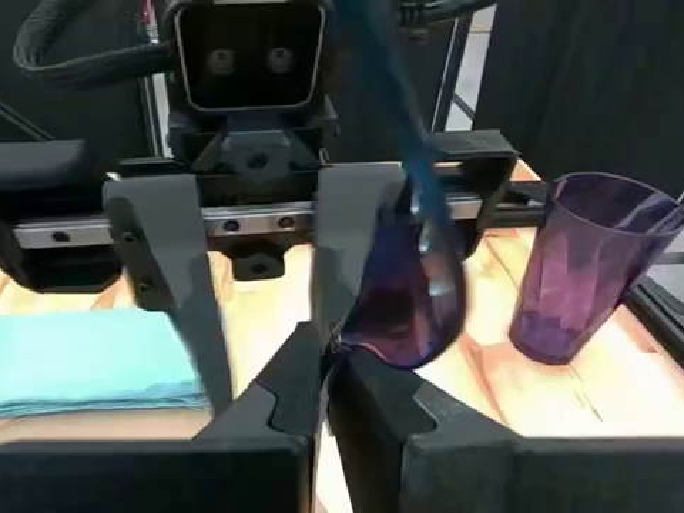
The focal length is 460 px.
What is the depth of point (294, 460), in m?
0.034
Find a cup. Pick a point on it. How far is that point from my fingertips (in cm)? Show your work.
Where the fingertips would meet: at (320, 338), depth: about 10.9 cm
Cup: at (562, 294), depth: about 38.5 cm
Forward = object depth - fingertip depth = 38.5 - 10.9 = 27.6 cm
Right of the fingertips: about 23.0 cm
Down from the fingertips: about 1.0 cm
Distance = sqrt(forward^2 + right^2 + down^2) = sqrt(27.6^2 + 23.0^2 + 1.0^2) = 35.9 cm
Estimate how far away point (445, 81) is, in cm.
126.1
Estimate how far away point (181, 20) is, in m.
0.140
